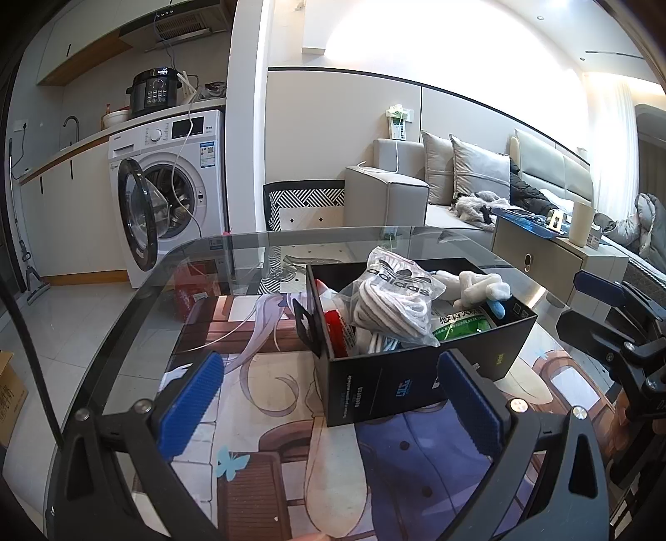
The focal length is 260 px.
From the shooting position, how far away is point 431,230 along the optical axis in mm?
615

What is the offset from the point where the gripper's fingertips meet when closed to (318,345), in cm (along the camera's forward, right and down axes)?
(4.4, -0.9, 1.3)

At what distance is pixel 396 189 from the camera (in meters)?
0.899

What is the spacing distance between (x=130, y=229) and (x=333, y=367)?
4.004 ft

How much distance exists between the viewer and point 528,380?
18.4 centimetres

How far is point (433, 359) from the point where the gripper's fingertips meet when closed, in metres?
0.069

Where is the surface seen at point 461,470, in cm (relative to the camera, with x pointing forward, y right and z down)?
(12.1, 9.0, 13.4)

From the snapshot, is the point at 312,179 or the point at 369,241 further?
the point at 312,179

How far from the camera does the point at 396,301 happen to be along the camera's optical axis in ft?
0.488

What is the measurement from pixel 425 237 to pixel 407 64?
1.581m

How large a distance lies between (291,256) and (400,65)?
5.706 feet

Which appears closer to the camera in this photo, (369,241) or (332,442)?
(332,442)

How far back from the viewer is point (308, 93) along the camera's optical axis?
1.294 m

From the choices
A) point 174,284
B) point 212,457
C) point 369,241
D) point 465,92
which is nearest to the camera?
point 212,457

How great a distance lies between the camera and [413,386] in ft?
0.513

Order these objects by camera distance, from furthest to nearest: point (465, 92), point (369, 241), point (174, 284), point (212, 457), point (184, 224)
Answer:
point (465, 92) → point (184, 224) → point (369, 241) → point (174, 284) → point (212, 457)

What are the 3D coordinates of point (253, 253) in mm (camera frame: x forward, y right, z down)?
(449, -142, -43)

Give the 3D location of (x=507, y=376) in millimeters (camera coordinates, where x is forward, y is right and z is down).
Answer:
(194, 173, 98)

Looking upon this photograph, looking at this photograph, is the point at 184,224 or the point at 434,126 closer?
the point at 184,224

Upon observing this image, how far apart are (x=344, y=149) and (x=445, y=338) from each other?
1.572 metres

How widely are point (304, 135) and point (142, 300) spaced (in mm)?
1462

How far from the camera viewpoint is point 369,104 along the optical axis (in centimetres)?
137.5

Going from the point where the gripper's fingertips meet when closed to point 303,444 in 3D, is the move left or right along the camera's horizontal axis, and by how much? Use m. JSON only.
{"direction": "left", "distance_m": 0.019}

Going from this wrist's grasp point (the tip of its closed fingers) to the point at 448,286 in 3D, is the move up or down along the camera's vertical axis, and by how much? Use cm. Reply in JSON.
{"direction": "up", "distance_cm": 2.6}

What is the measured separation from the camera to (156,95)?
2.536 ft

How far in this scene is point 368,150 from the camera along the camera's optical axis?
152.1 centimetres

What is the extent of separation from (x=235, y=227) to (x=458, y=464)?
117.5 centimetres
